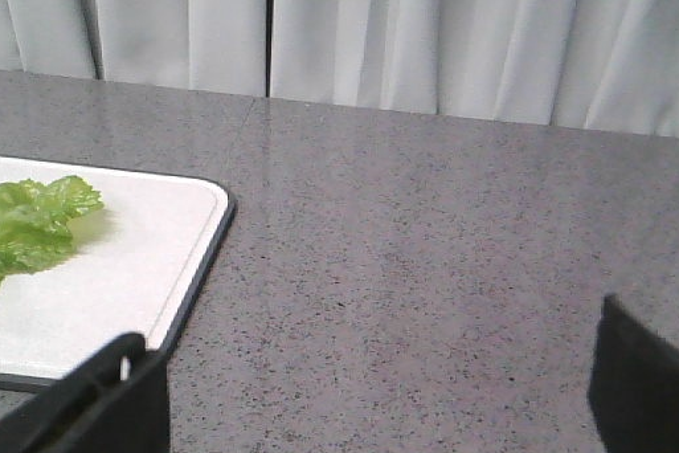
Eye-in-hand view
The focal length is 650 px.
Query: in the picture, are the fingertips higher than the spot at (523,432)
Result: yes
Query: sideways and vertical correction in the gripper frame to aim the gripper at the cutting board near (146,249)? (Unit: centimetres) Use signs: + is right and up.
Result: (-16.8, -13.8)
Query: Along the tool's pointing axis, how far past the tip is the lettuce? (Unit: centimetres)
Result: 32.6
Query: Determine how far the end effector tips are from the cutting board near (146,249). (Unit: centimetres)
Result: 40.6
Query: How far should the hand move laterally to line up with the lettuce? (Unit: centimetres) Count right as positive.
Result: -25.5
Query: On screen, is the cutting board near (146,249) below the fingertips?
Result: no
